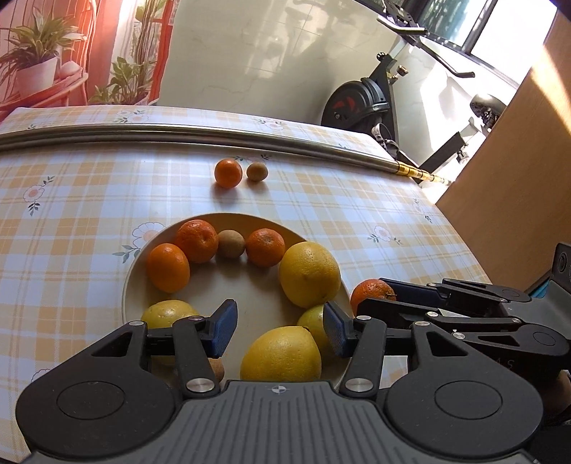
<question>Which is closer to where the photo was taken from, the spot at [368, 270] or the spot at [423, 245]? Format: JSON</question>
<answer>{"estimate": "spot at [368, 270]"}</answer>
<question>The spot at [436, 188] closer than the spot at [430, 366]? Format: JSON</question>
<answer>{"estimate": false}</answer>
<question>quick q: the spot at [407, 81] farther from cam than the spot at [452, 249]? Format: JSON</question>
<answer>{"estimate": true}</answer>
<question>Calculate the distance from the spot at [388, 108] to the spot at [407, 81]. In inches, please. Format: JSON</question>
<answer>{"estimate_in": 14.9}</answer>
